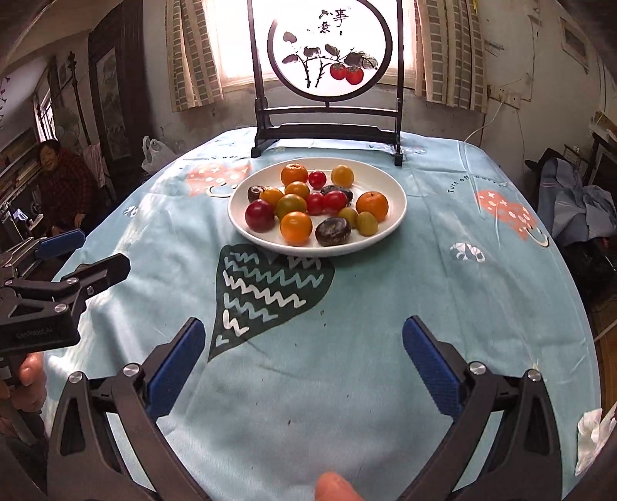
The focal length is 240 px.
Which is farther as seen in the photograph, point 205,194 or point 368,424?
point 205,194

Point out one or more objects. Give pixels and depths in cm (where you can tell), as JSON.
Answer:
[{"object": "light-blue tablecloth", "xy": [444, 308], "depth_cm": 21.2}, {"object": "round painted screen", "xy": [330, 58], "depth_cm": 40.4}, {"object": "fruits", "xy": [316, 204], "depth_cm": 32.2}, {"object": "white plate", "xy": [390, 224]}]

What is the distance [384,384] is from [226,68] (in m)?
1.47

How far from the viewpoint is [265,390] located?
174mm

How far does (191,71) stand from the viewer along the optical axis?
880 mm

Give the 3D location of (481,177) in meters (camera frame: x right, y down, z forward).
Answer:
(0.389, -0.164, 0.398)

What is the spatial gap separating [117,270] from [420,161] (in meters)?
0.57

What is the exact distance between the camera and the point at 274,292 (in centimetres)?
25.2

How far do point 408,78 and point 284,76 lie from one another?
2.367 feet

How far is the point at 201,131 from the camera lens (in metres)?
1.26

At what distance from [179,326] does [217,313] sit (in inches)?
1.86

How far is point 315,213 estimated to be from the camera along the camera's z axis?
32.9cm

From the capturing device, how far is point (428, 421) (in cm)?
13.4

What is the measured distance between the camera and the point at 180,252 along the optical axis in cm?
30.9

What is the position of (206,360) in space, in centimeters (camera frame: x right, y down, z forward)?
(-9.4, 10.3, 19.4)

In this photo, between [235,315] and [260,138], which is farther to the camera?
[260,138]

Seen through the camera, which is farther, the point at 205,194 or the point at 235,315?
the point at 205,194

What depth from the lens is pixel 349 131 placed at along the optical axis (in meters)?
0.52
